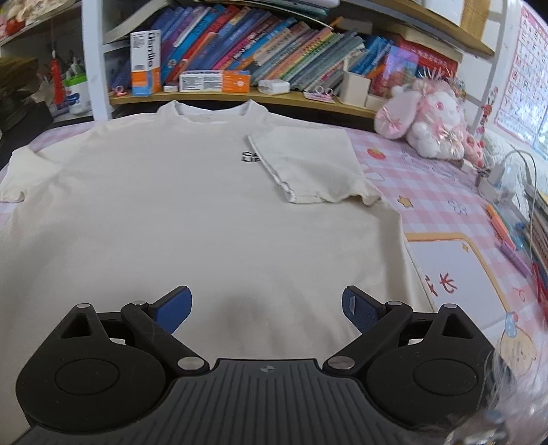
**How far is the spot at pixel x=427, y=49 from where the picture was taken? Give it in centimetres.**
About 41.9 cm.

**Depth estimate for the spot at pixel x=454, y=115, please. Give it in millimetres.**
About 397 mm.

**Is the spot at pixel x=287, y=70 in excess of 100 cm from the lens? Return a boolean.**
False

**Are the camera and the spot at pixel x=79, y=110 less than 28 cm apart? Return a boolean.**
False

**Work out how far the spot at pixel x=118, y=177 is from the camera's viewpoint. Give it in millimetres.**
About 295 mm.

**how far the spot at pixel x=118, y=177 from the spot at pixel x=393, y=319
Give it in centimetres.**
About 33.8 cm.

